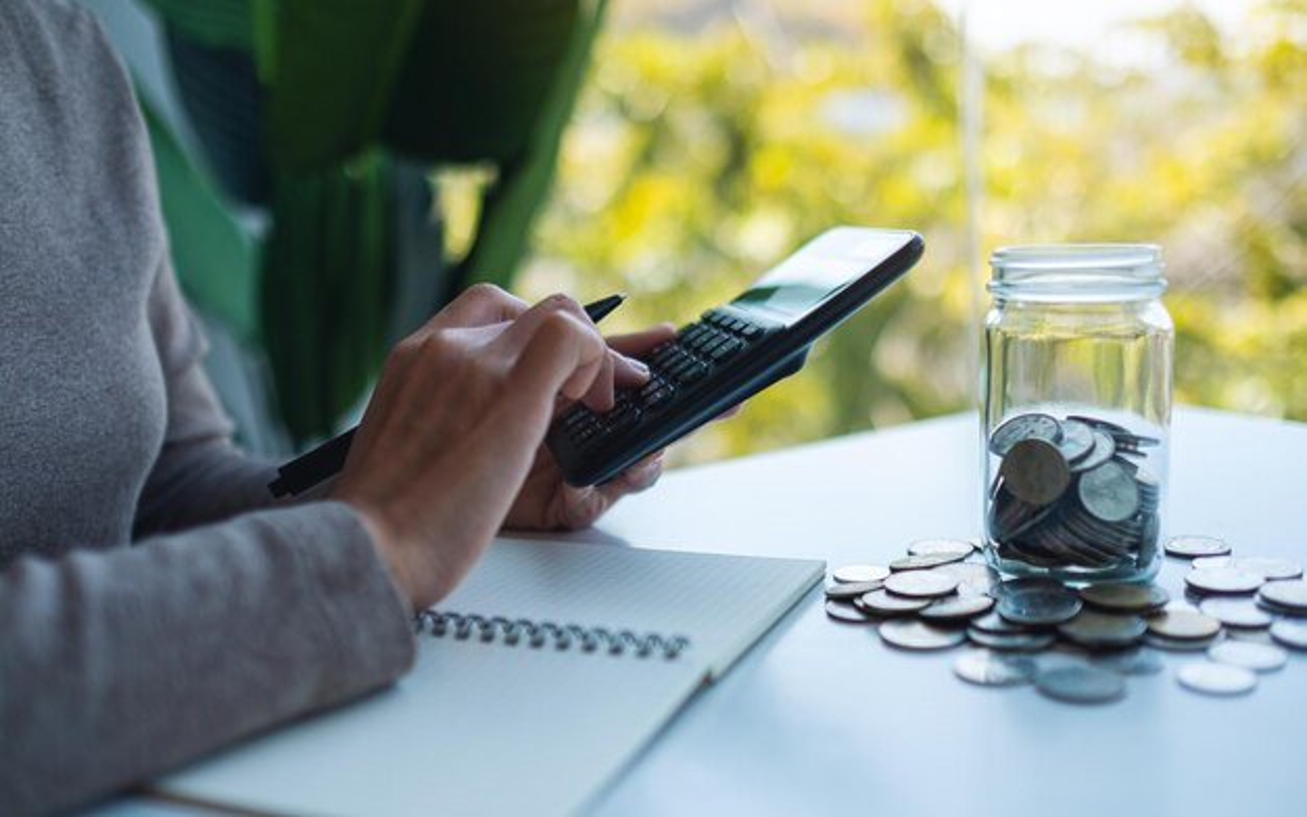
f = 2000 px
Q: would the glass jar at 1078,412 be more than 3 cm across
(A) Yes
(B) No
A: A
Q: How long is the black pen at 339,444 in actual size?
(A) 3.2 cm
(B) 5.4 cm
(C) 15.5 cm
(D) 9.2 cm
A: C
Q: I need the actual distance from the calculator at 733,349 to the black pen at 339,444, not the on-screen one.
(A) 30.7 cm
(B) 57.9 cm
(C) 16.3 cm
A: C
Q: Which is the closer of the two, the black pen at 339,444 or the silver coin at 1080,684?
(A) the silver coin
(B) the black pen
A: A
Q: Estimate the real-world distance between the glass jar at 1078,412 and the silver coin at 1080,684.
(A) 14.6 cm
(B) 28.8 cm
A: A
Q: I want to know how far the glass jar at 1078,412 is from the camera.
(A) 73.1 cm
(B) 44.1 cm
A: A
